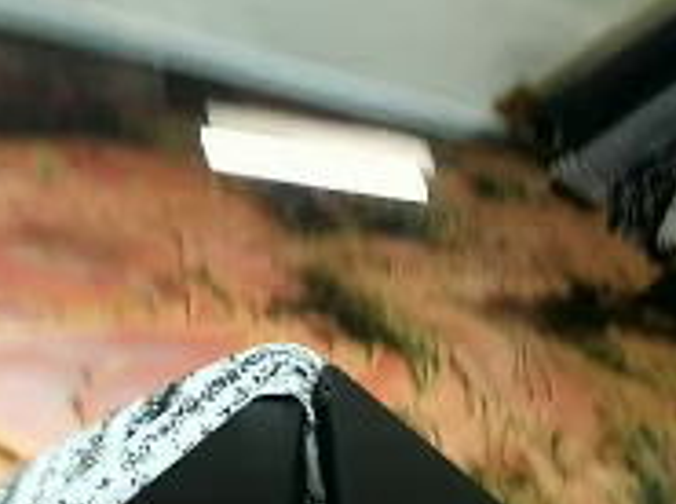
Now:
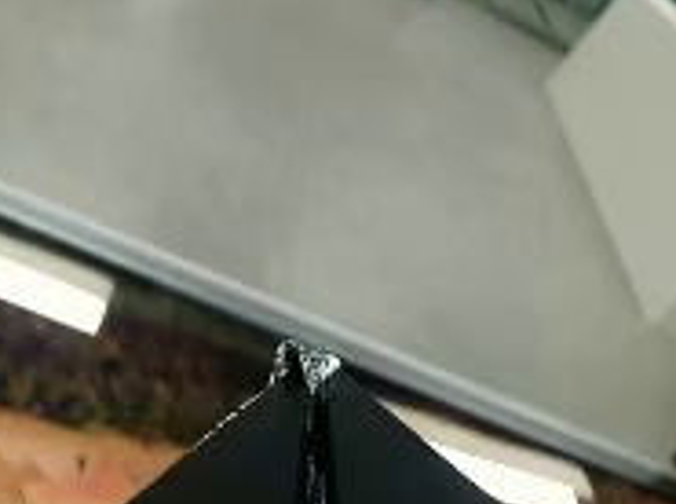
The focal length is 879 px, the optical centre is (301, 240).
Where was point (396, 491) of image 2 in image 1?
on the gripper
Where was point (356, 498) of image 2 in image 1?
on the gripper
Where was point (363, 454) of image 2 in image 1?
on the gripper
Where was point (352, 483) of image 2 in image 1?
on the gripper
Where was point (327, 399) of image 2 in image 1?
on the gripper
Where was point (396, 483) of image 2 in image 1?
on the gripper
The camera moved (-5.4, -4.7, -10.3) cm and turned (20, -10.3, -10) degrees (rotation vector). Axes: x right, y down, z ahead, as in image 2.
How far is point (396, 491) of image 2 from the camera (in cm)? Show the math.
Match in image 1: it moves with the camera, so can't triangulate
Estimated depth ≈ 10.8 cm
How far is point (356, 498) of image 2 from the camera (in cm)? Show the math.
Match in image 1: it moves with the camera, so can't triangulate
Estimated depth ≈ 11.1 cm
